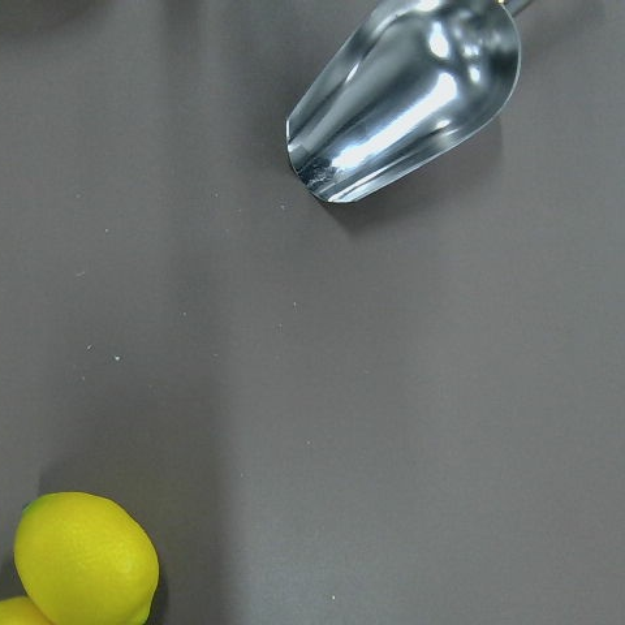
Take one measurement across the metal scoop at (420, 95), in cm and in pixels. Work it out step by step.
Real size ~ 9.3 cm
Opposite edges: (352, 36), (468, 138)
Apparent size = sqrt((468 - 352)**2 + (138 - 36)**2) = 154 px
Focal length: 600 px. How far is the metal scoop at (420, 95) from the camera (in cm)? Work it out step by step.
Depth = focal length * real size / apparent size = 600 * 9.3 / 154 = 36.2 cm
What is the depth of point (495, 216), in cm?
37.8
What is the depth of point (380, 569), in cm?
36.6
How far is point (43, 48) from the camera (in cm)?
40.1
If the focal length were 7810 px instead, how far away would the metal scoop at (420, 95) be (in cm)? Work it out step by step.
Depth = focal length * real size / apparent size = 7810 * 9.3 / 154 = 471.6 cm
